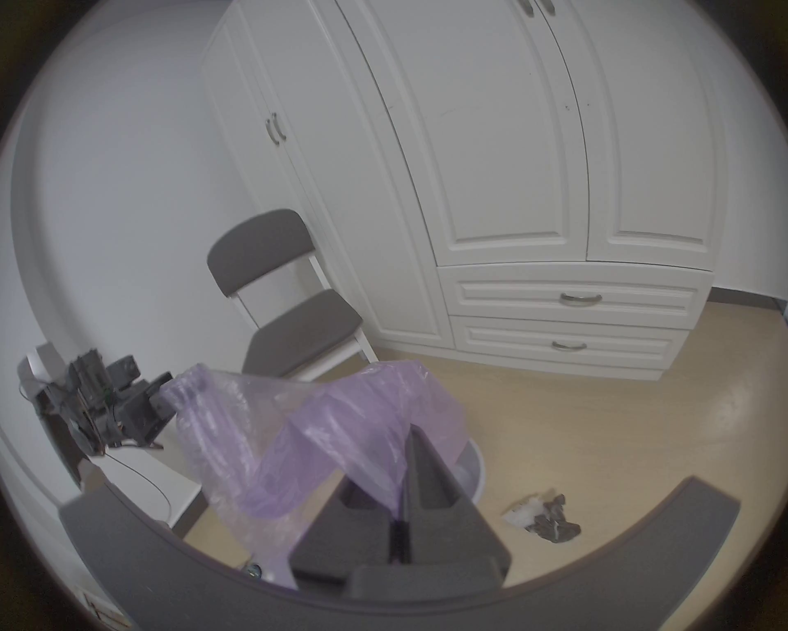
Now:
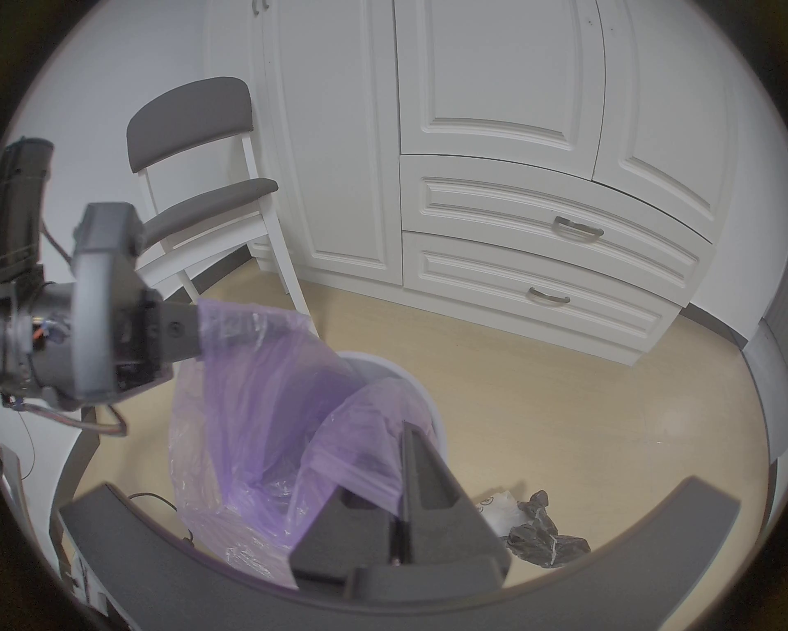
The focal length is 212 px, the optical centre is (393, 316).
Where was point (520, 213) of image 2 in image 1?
[533, 295]
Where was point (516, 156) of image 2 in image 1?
[522, 258]
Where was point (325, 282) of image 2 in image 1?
[394, 348]
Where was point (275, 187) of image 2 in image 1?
[361, 321]
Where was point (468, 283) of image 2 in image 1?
[504, 344]
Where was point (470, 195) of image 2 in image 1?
[493, 289]
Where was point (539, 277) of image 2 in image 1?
[558, 334]
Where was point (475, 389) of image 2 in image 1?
[518, 424]
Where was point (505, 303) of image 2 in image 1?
[536, 354]
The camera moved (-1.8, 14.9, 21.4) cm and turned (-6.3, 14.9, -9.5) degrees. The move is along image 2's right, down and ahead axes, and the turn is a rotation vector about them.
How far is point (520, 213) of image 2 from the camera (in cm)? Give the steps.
Same point in image 1: (533, 295)
Lens distortion: too large to triangulate
Estimated depth ≈ 37.3 cm
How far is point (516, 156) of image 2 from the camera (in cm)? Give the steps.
Same point in image 1: (522, 258)
Lens distortion: too large to triangulate
Estimated depth ≈ 31.2 cm
